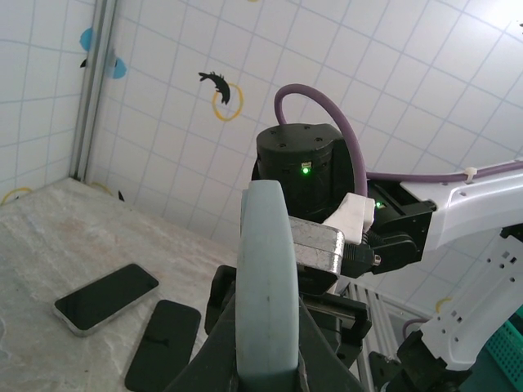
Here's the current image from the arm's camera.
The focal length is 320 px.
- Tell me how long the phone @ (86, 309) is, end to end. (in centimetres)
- 14 centimetres
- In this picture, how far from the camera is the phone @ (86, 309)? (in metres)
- 0.45 metres
